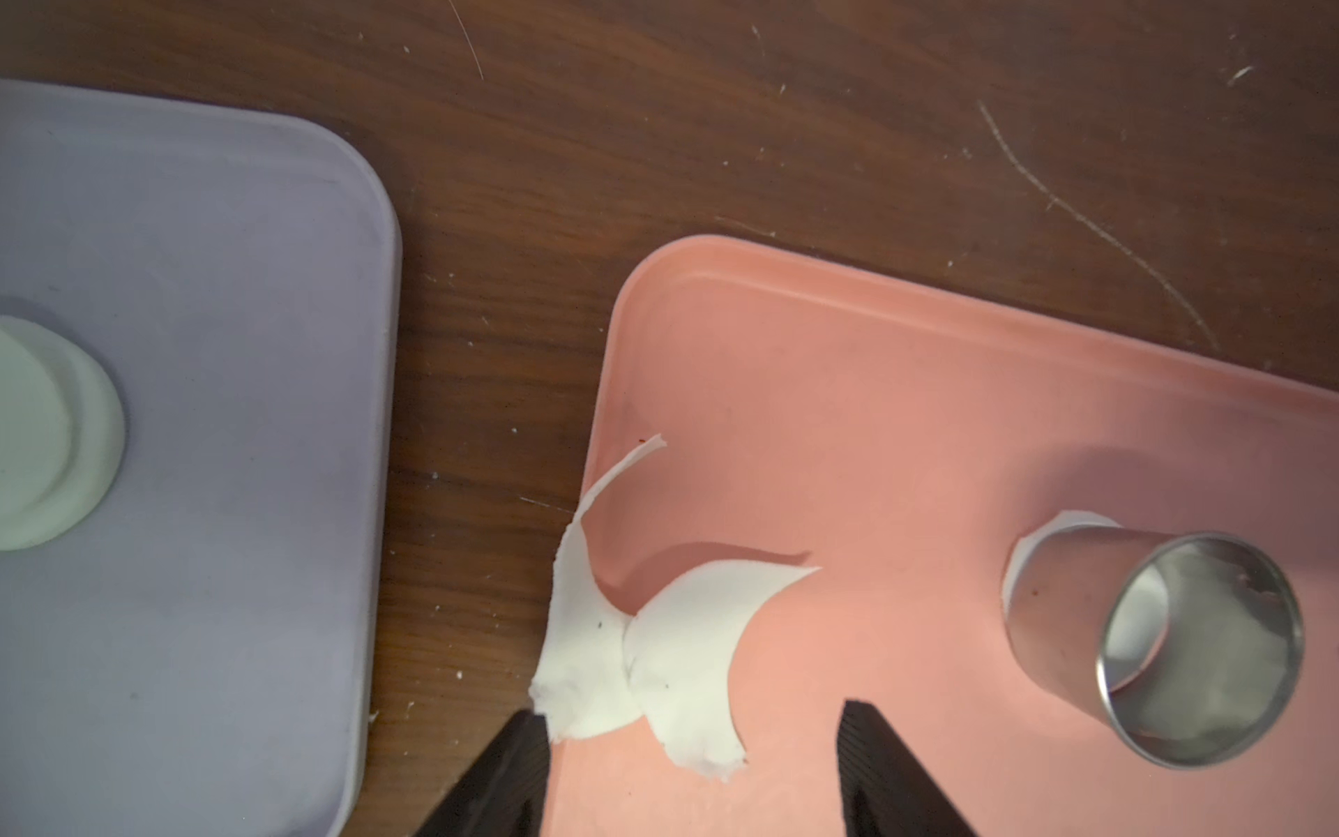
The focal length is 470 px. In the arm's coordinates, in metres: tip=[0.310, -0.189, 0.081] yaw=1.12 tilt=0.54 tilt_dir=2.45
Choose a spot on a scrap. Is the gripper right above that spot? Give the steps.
Scrap: pixel (651, 651)
Where the gripper would land: (643, 620)
Offset right in the picture ≈ 0.003 m
Offset up in the picture ≈ -0.009 m
Picture right, in the arm's axes = (cos(yaw), sin(yaw)) = (cos(1.12), sin(1.12)) = (0.436, 0.900)
Picture up, in the arm's axes = (-sin(yaw), cos(yaw)) = (-0.900, 0.436)
Move = offset right × picture right + offset up × picture up = 0.003 × (0.436, 0.900) + (-0.009) × (-0.900, 0.436) = (0.009, -0.001) m
Target = tip + move = (0.310, -0.189) + (0.009, -0.001) = (0.319, -0.190) m
Length of the move = √(0.009² + (-0.001)²) = 0.009 m
Lined up (within 0.02 m)? 0.009 < 0.02, so yes
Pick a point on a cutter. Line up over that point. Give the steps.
Cutter: pixel (1058, 608)
Where the gripper would land: (643, 620)
Offset right in the picture ≈ 0.145 m
Offset up in the picture ≈ 0.001 m
Picture right, in the arm's axes = (cos(yaw), sin(yaw)) = (cos(1.12), sin(1.12)) = (0.436, 0.900)
Picture up, in the arm's axes = (-sin(yaw), cos(yaw)) = (-0.900, 0.436)
Move = offset right × picture right + offset up × picture up = 0.145 × (0.436, 0.900) + 0.001 × (-0.900, 0.436) = (0.062, 0.131) m
Target = tip + move = (0.310, -0.189) + (0.062, 0.131) = (0.372, -0.058) m
Length of the move = √(0.062² + 0.131²) = 0.145 m
Lined up before moving (within 0.02 m)? 0.145 ≥ 0.02, so no
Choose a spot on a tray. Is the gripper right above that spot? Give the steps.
Tray: pixel (869, 436)
Where the gripper would land: (643, 620)
Offset right in the picture ≈ 0.086 m
Offset up in the picture ≈ 0.058 m
Picture right, in the arm's axes = (cos(yaw), sin(yaw)) = (cos(1.12), sin(1.12)) = (0.436, 0.900)
Picture up, in the arm's axes = (-sin(yaw), cos(yaw)) = (-0.900, 0.436)
Move = offset right × picture right + offset up × picture up = 0.086 × (0.436, 0.900) + 0.058 × (-0.900, 0.436) = (-0.015, 0.103) m
Target = tip + move = (0.310, -0.189) + (-0.015, 0.103) = (0.295, -0.086) m
Length of the move = √((-0.015)² + 0.103²) = 0.104 m
Lined up (within 0.02 m)? 0.104 ≥ 0.02, so no
